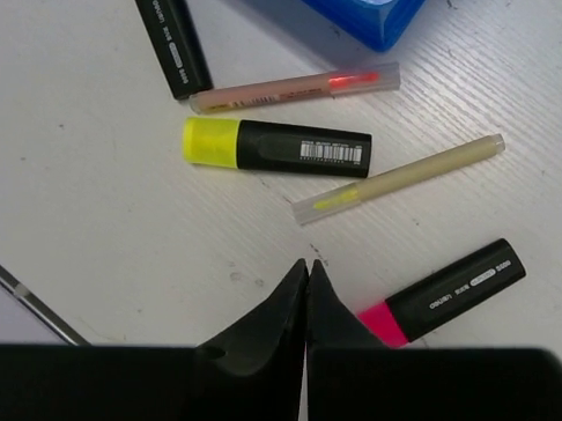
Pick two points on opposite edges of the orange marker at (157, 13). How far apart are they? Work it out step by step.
Real span ≈ 2.6 cm
Edge pixels: (142, 19), (185, 4)
Apparent span = sqrt((185 - 142)^2 + (19 - 4)^2) = 46 px
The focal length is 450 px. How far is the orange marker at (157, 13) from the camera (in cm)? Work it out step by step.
Distance = focal length * real span / apparent span = 450 * 2.6 / 46 = 25.4 cm
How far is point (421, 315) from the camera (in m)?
0.24
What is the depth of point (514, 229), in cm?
24.6
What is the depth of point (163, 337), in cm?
28.3
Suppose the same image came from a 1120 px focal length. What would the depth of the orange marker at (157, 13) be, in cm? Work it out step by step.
Distance = focal length * real span / apparent span = 1120 * 2.6 / 46 = 63.3 cm
